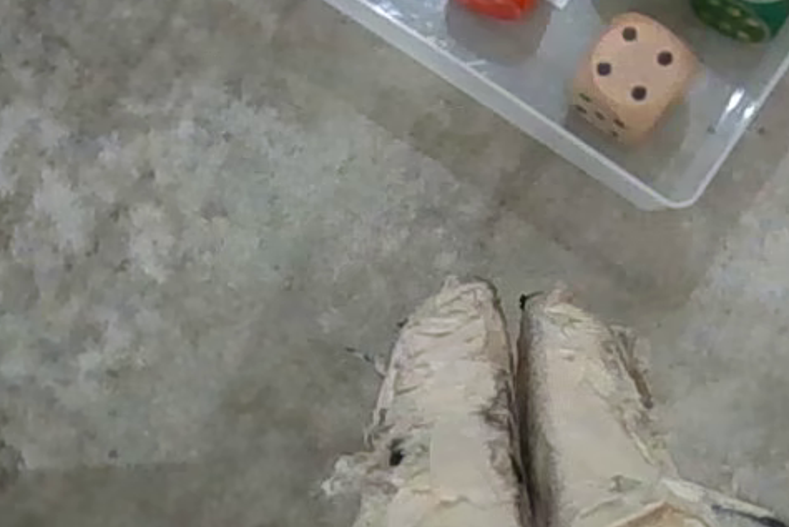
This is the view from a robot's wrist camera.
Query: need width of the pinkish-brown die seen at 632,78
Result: approximately 5.9 cm
